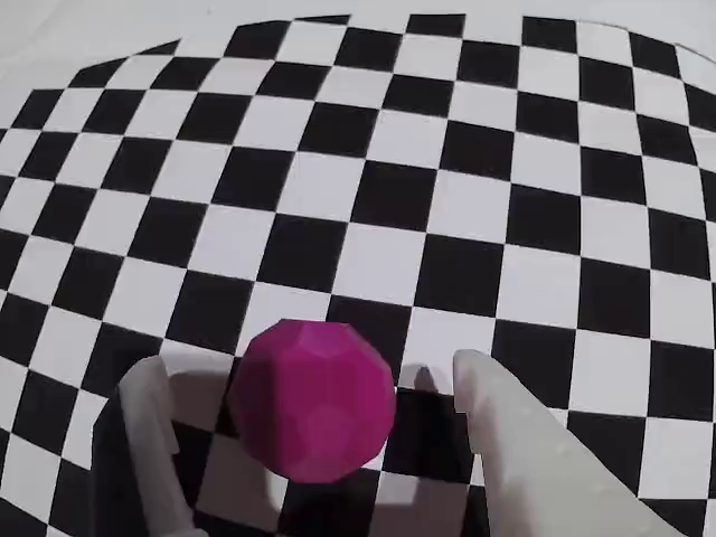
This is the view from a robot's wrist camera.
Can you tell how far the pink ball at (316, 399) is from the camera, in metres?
0.106 metres

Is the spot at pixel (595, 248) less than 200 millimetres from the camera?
yes

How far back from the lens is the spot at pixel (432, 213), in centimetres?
15.9 centimetres

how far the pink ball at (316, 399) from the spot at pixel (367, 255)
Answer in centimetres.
5.4 centimetres

